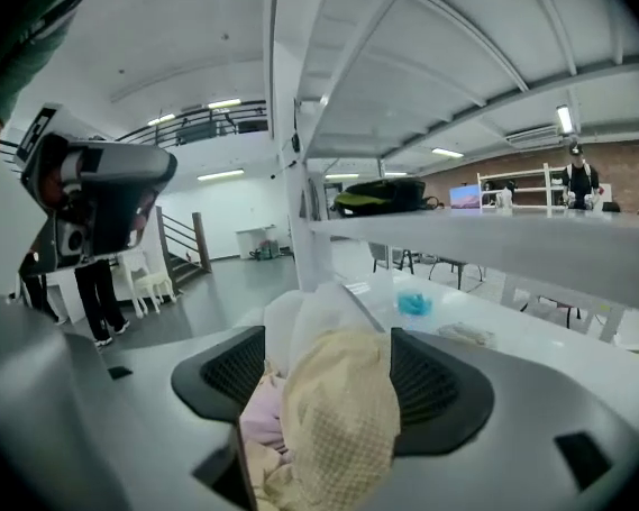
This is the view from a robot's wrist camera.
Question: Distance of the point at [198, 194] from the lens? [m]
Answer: 3.91

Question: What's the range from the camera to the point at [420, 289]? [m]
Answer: 0.80

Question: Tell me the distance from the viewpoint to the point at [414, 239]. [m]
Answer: 0.22

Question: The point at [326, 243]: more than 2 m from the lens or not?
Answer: no

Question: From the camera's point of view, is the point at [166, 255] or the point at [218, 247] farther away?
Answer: point at [218, 247]

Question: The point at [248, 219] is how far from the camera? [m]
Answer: 4.37

